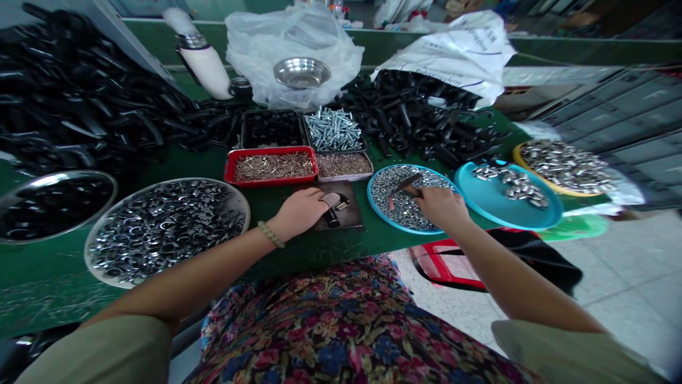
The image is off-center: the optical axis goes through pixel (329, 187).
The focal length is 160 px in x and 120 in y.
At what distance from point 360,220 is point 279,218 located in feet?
0.640

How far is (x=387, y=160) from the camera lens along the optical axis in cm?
50.1

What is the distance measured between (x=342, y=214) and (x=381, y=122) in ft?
1.325

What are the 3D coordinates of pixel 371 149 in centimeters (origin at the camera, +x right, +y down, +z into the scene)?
(13.5, -16.0, 52.2)

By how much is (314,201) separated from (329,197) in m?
0.031

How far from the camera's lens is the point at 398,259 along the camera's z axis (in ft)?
3.598

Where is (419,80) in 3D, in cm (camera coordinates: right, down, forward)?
(35.7, -55.8, 64.5)

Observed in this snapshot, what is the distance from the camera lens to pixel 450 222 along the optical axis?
306mm

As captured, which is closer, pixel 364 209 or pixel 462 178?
pixel 364 209

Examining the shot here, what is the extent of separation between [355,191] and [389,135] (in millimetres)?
277

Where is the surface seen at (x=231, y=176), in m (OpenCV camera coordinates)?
(-0.218, -0.032, 0.362)

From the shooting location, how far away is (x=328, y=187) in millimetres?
416

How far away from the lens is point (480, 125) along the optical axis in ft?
2.198

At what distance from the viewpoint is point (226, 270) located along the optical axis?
0.738 ft

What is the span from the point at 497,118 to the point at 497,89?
0.170 metres

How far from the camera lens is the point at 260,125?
0.474 meters

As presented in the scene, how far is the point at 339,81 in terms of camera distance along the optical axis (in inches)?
22.54

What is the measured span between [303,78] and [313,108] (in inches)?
7.37

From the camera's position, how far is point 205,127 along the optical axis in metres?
0.455
